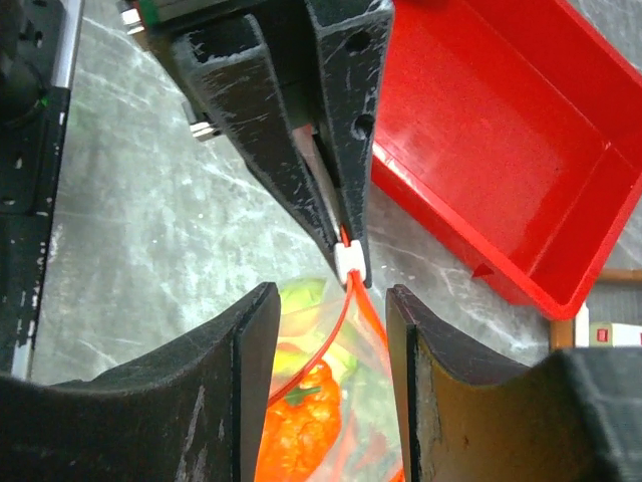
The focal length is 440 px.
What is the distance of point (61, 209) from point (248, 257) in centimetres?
16.0

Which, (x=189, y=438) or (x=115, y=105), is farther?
(x=115, y=105)

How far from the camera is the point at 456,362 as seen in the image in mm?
77

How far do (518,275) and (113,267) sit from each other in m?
0.346

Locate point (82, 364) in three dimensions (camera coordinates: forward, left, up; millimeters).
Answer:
(360, 191, -99)

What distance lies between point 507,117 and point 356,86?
425mm

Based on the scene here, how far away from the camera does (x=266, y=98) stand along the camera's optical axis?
121 mm

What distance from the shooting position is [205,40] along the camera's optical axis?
10.8cm

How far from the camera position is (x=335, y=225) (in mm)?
169

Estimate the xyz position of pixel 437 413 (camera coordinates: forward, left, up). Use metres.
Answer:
(0.073, -0.020, -0.030)

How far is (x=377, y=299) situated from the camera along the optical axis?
420 millimetres

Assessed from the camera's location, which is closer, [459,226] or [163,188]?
[459,226]

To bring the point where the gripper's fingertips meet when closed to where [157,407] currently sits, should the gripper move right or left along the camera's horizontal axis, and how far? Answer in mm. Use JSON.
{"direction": "left", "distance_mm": 27}

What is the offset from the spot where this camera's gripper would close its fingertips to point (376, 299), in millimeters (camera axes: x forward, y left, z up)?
(270, -51, -39)

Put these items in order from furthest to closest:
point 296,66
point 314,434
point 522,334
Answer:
point 522,334 → point 314,434 → point 296,66

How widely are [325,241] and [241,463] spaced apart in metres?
0.085

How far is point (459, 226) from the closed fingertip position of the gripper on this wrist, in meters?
0.247

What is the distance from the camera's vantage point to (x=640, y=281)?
17.38 inches

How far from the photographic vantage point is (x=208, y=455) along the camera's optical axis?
0.269 feet

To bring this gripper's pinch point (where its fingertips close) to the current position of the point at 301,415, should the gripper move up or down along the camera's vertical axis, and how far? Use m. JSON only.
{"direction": "down", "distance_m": 0.078}

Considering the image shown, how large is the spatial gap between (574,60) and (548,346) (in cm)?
32.0

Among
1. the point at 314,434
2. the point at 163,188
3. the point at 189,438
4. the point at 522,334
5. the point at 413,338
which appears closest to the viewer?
the point at 189,438

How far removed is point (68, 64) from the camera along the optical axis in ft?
1.315

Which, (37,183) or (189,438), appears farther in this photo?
(37,183)

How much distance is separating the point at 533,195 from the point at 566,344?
166mm

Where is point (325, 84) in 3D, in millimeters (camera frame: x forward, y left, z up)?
(124, -1, 44)

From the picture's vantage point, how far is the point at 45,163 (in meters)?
0.380
